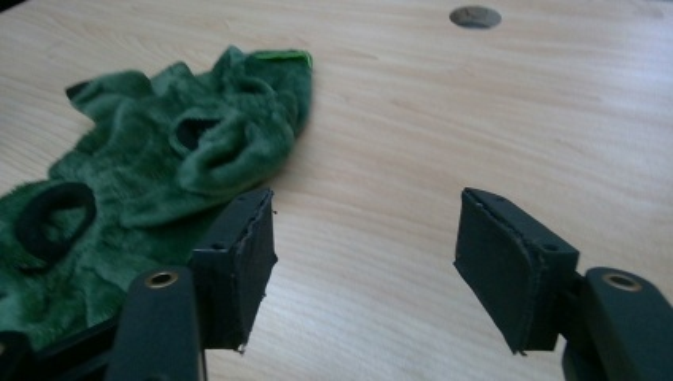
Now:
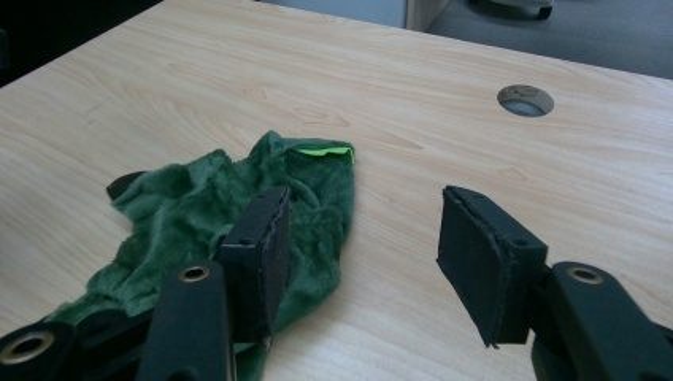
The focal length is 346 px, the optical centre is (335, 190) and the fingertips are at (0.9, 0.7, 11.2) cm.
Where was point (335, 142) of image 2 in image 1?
[293, 50]
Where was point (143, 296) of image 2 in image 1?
[103, 169]
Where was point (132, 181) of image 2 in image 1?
[91, 81]
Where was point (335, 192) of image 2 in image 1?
[292, 87]
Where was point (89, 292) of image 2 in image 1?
[50, 176]
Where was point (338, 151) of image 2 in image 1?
[296, 55]
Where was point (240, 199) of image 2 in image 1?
[200, 100]
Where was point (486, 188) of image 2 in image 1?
[436, 84]
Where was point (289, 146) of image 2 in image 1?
[249, 55]
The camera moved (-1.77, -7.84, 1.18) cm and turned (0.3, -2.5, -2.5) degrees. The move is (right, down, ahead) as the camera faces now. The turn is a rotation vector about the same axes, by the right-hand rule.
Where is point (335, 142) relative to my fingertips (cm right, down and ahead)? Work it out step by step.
In image 1: (293, 50)
Lens distortion: small
With the camera's turn undone = (293, 50) rotated by (-0.3, 2.5, 2.5) degrees = (314, 51)
Shift in y = 51 - 142 = -91 px
Pixels from centre = 51 - 190 = -139 px
Depth = (focal length × move down - pixels from centre × move ahead) / shift = (346 × (-7.84) - (-139) × 1.18) / (-91) = (-2712.64 - (-164.02)) / (-91) = -2548.62 / (-91) = 28.0 cm
Right of the camera = (x - centre x) × depth / focal length = (335 - 335) × 28.0 / 346 = 0.0 cm
Down from the camera = (y - centre y) × depth / focal length = (142 - 190) × 28.0 / 346 = -3.9 cm
From the fingertips = (right, down, depth) - fingertips = (0.0, -3.9, 28.0) - (0.9, 0.7, 11.2) = (-0.9, -4.6, 16.8) cm
Is that point where the fingertips would close? no
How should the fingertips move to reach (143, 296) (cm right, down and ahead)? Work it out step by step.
In image 1: (103, 169)
Lens distortion: small
With the camera's turn undone = (103, 169) rotated by (-0.3, 2.5, 2.5) degrees = (125, 162)
Shift in y = 162 - 296 = -134 px
Pixels from centre = 162 - 190 = -28 px
Depth = (focal length × move down - pixels from centre × move ahead) / shift = (346 × (-7.84) - (-28) × 1.18) / (-134) = (-2712.64 - (-33.04)) / (-134) = -2679.6 / (-134) = 20.0 cm
Right of the camera = (x - centre x) × depth / focal length = (143 - 335) × 20.0 / 346 = -11.1 cm
Down from the camera = (y - centre y) × depth / focal length = (296 - 190) × 20.0 / 346 = 6.1 cm
From the fingertips = (right, down, depth) - fingertips = (-11.1, 6.1, 20.0) - (0.9, 0.7, 11.2) = (-12.0, 5.4, 8.8) cm
Is that point where the fingertips would close? no
